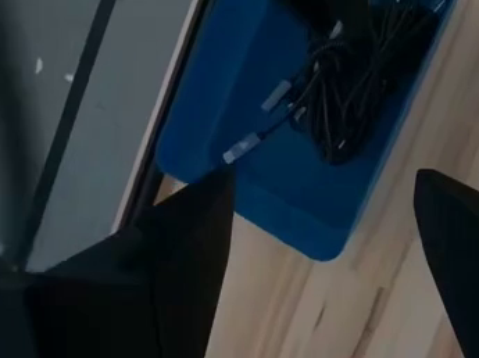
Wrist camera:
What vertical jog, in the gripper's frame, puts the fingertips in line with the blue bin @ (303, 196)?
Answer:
down: 15.6cm
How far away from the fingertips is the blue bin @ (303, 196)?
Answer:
~30.9cm
